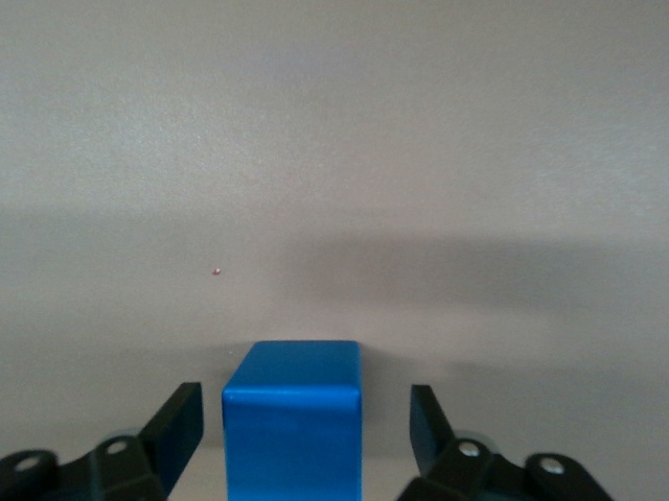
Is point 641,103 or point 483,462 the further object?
point 641,103

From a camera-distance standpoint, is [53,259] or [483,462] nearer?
[483,462]

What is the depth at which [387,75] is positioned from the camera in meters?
0.18

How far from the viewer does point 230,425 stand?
0.472ft

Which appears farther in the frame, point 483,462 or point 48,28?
point 48,28

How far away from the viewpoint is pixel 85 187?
0.614 ft

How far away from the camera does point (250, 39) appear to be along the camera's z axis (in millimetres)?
177

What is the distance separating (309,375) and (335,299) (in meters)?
0.04

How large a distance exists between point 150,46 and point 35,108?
2.40 inches

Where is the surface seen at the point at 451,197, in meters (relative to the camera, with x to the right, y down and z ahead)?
(0.051, -0.025, 0.183)

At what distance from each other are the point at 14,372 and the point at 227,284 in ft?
0.39

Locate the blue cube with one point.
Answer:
(294, 423)

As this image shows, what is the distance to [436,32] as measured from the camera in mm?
174

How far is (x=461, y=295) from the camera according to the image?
0.619 feet

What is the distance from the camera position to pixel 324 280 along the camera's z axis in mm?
190

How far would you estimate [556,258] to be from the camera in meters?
0.18

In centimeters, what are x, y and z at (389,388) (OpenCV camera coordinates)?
(2.5, 6.6, 19.5)

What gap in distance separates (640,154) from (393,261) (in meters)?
0.12
